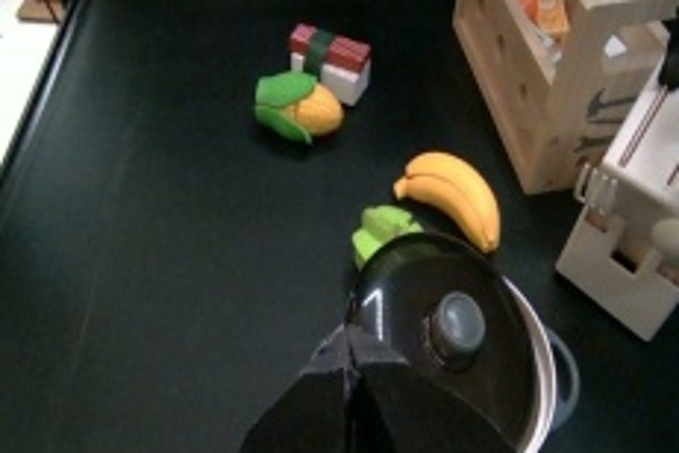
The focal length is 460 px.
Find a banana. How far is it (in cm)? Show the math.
Pixel: (448, 183)
Edges: (407, 164), (499, 222)
Size in the image = √((499 − 407)² + (222 − 164)²) = 109 px
Real size ≈ 8.1 cm
Depth = focal length × real size ÷ size in the image = 460 × 8.1 ÷ 109 = 34.2 cm
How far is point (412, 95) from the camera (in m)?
0.450
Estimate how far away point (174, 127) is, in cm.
42.8
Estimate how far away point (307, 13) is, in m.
0.527
